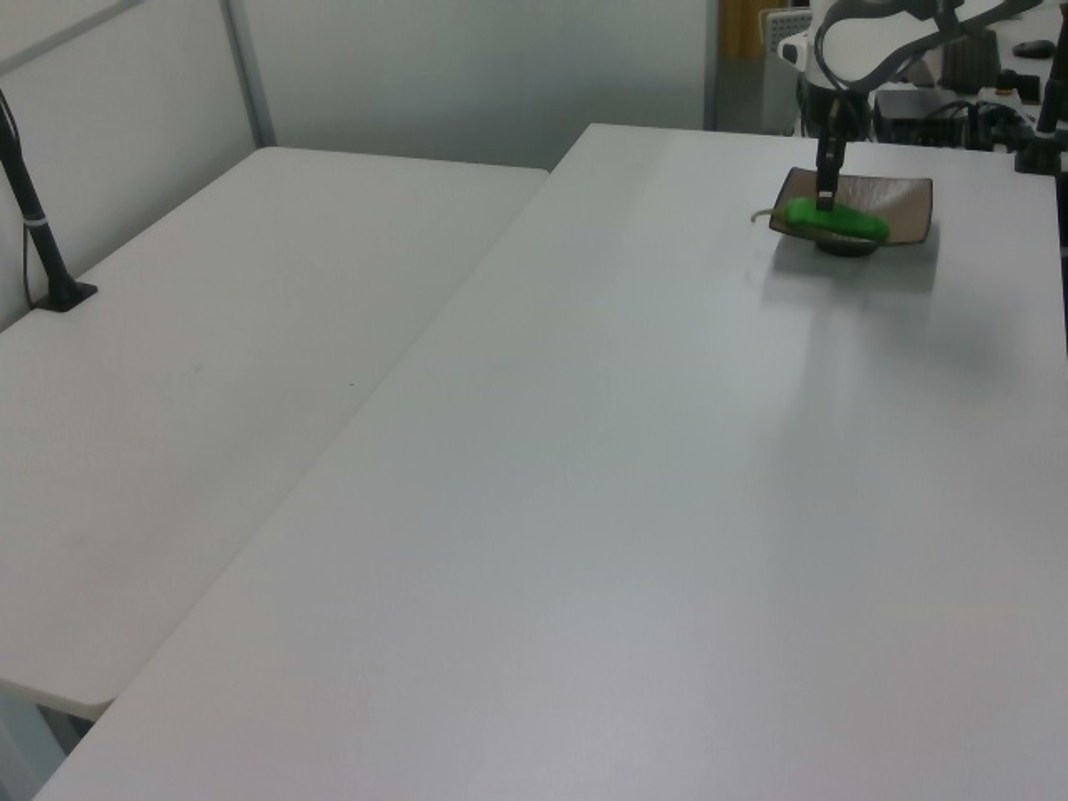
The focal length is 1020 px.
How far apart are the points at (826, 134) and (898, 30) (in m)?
0.251
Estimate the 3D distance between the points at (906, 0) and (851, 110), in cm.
24.5
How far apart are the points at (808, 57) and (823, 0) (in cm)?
8.0
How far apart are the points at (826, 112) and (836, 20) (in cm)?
19.5
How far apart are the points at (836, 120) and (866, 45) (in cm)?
20.8
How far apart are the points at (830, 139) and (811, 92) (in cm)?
6.4
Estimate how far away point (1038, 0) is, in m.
0.966
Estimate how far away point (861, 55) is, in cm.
108.9
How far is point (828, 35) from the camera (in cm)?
110.9
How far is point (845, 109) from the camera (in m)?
1.273
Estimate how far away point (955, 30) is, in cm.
101.9
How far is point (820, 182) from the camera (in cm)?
132.5
